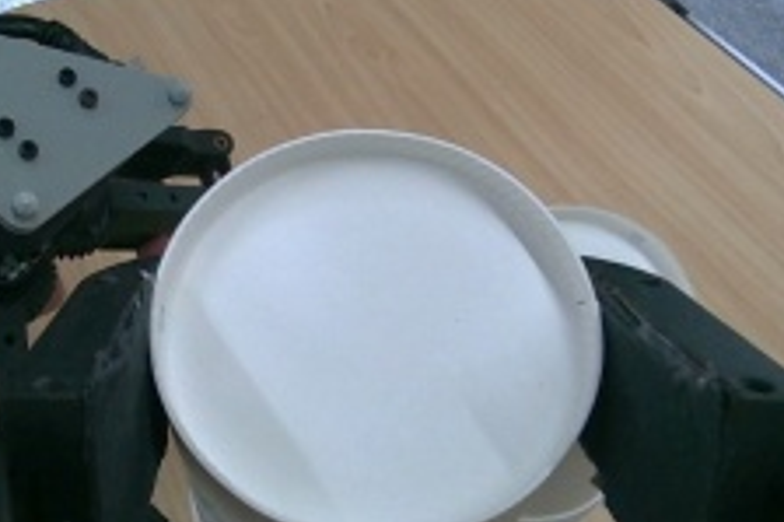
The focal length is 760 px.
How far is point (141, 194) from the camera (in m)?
0.251
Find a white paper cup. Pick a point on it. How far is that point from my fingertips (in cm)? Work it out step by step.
Where the fingertips would meet: at (359, 313), depth: about 11.2 cm
White paper cup: at (376, 313), depth: about 8.9 cm
Forward = object depth - fingertip depth = 8.9 - 11.2 = -2.3 cm
Right of the fingertips: about 0.0 cm
Down from the fingertips: about -0.1 cm
Straight-line distance = sqrt(forward^2 + right^2 + down^2) = sqrt((-2.3)^2 + 0.0^2 + (-0.1)^2) = 2.3 cm
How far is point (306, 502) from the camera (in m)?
0.078
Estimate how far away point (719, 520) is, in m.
0.071
